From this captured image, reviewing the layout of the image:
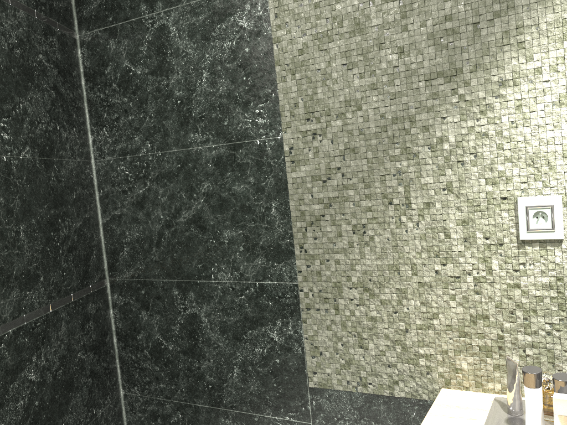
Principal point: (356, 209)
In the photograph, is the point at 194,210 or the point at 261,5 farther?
the point at 194,210

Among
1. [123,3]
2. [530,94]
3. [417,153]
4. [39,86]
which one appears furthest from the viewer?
[123,3]

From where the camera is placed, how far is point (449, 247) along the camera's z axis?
5.12ft

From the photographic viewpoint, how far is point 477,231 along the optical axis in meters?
1.52

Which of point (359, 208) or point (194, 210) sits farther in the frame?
point (194, 210)

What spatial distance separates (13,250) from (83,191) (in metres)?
0.53

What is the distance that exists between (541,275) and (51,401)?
178cm

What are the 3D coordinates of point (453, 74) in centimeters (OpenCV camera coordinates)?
(30, -42, 150)

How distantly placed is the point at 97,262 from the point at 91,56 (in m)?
0.92

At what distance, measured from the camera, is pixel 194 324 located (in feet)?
6.76

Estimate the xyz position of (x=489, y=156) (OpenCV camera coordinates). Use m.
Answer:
(0.41, -0.16, 1.48)

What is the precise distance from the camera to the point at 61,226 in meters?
1.93

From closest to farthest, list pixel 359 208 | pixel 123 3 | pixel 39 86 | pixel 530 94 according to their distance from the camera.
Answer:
pixel 530 94 < pixel 359 208 < pixel 39 86 < pixel 123 3

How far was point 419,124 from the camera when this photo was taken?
1562mm

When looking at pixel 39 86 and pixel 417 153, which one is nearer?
pixel 417 153

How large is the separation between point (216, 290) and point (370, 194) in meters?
0.81

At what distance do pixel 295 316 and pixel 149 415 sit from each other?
0.99 meters

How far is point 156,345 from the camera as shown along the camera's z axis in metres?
2.17

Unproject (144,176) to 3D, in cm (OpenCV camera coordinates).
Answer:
(-91, -14, 209)

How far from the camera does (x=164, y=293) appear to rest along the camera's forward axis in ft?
6.94

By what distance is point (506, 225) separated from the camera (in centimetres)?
148

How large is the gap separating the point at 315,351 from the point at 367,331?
0.24m

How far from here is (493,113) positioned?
1462 millimetres
